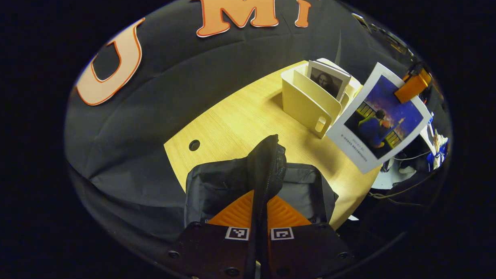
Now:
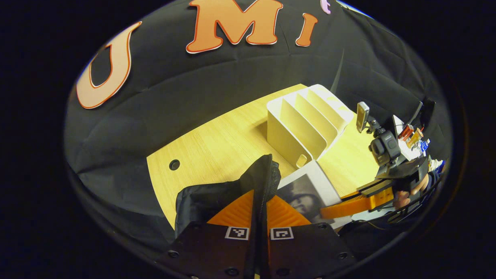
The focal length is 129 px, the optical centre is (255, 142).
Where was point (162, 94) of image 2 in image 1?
[177, 76]
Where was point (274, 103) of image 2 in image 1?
[286, 73]
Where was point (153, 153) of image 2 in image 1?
[170, 138]
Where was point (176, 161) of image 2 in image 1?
[196, 141]
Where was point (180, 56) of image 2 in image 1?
[190, 41]
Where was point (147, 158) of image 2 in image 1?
[165, 144]
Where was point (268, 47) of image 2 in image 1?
[271, 29]
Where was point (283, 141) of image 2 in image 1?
[300, 107]
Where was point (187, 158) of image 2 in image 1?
[206, 136]
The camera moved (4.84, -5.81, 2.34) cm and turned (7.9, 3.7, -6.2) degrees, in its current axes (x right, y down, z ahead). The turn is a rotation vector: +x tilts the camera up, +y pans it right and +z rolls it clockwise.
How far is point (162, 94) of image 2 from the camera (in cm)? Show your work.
In image 1: (177, 76)
Lens distortion: too large to triangulate
Estimated depth ≈ 32.6 cm
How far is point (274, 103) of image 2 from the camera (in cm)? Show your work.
In image 1: (286, 73)
Lens distortion: too large to triangulate
Estimated depth ≈ 41.4 cm
